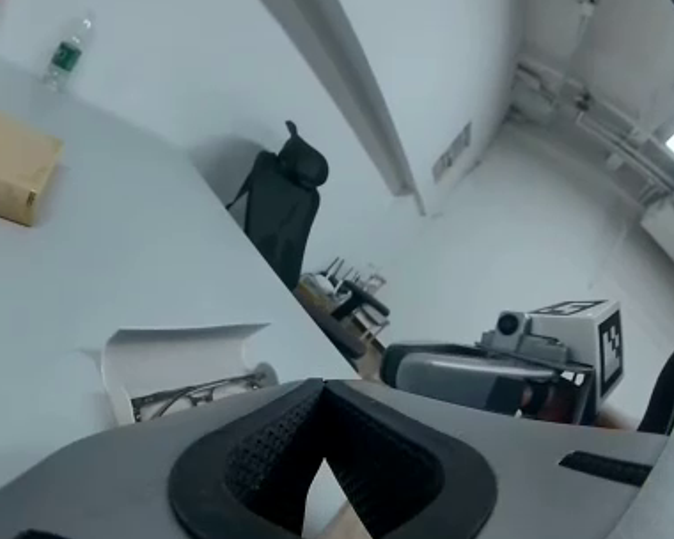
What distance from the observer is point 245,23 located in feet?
2.05

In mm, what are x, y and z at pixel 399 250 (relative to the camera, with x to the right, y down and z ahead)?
(684, -199, 2875)

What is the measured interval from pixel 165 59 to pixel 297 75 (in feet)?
1.65

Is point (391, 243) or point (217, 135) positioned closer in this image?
point (217, 135)

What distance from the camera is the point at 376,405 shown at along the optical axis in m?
0.09

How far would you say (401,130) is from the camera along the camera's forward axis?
137.1 cm

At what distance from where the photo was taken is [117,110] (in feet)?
1.85

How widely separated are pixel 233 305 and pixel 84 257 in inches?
8.10

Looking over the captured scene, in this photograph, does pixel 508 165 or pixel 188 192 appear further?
pixel 508 165

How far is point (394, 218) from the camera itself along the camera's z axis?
8.090ft

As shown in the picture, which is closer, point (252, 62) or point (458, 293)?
point (252, 62)

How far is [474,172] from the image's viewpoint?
8.652ft

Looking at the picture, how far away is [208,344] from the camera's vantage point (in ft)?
0.84

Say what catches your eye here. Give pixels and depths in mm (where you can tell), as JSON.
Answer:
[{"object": "bottle", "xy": [64, 54]}, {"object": "case", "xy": [181, 362], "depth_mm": 225}, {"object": "glasses", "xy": [192, 399]}]

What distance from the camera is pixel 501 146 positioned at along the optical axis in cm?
253.9

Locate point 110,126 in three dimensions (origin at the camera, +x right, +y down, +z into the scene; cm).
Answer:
(-56.7, -35.5, 48.9)

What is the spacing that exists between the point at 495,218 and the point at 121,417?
302.5cm

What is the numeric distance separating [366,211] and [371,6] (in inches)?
58.48
